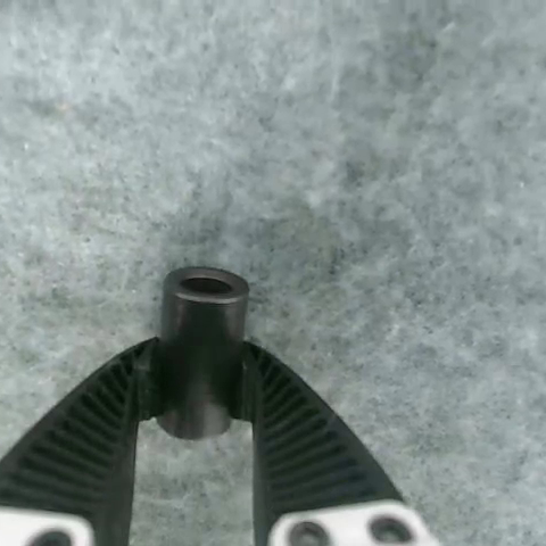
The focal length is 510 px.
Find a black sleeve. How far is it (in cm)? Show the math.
Position in the image: (201, 330)
Endpoints: (193, 439), (208, 267)
Apparent span = √((208 - 193)² + (439 - 267)²) = 173 px
Physical span ≈ 3.9 cm
Depth = focal length × physical span / apparent span = 510 × 3.9 / 173 = 11.5 cm
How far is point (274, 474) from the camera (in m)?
0.088
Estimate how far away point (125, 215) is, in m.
0.124
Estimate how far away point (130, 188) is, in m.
0.123
